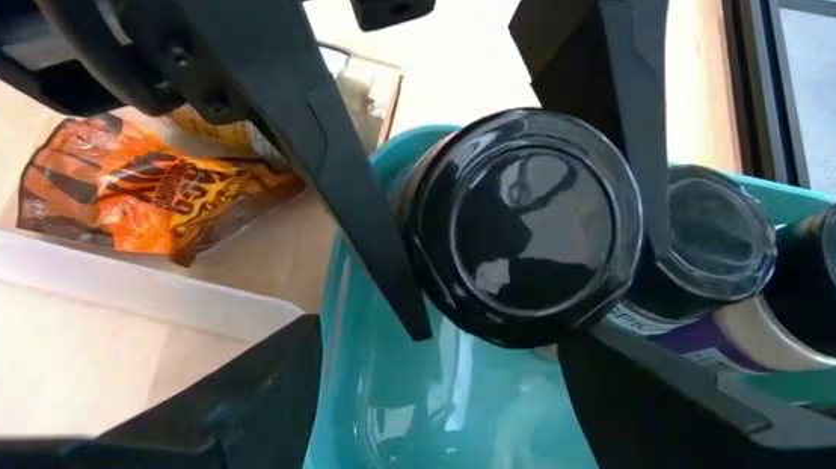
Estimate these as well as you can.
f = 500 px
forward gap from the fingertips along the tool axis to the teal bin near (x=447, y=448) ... 78 mm.
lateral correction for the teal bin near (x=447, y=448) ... Right.
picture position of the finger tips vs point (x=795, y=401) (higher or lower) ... Higher.
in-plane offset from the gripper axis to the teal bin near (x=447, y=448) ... 16 mm right, 100 mm down.
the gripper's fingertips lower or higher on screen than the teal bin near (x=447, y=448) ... Higher.
